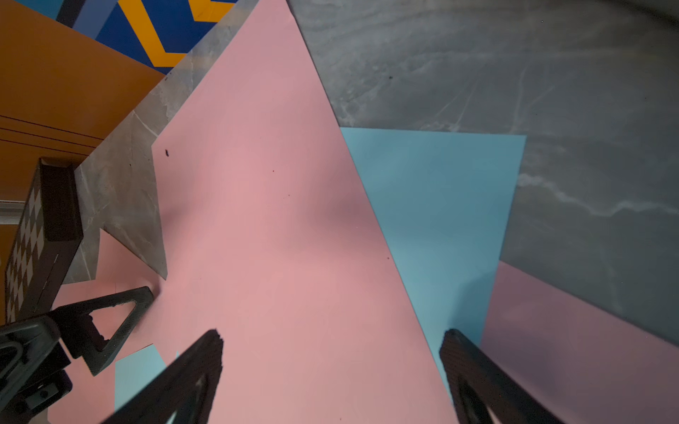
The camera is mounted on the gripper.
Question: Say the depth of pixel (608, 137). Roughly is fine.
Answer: It's 8 cm away.

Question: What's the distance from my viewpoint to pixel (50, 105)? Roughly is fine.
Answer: Its depth is about 30 cm.

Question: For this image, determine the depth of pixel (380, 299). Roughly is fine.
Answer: Somewhere near 12 cm.

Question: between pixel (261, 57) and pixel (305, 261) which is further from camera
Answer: Pixel (261, 57) is further.

